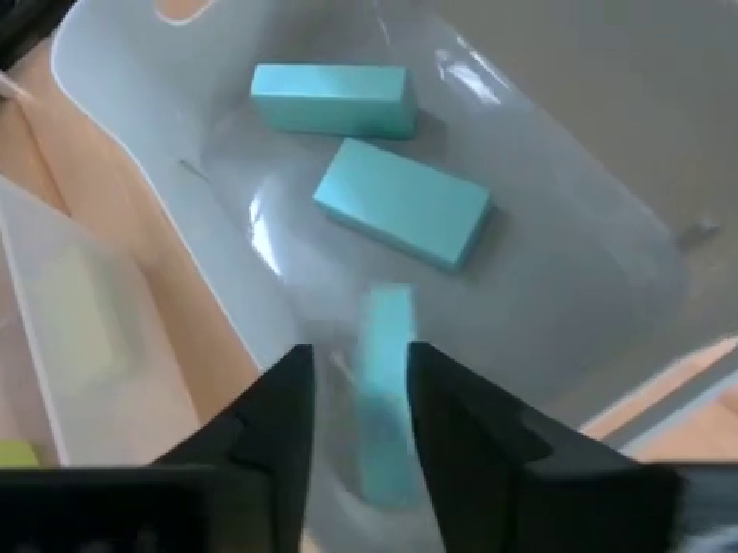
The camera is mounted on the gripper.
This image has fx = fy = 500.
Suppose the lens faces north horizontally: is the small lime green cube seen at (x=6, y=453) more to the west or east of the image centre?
west
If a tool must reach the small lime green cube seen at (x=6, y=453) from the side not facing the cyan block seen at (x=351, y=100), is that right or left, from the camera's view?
left
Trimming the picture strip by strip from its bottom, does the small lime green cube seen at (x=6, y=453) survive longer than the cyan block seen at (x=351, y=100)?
no
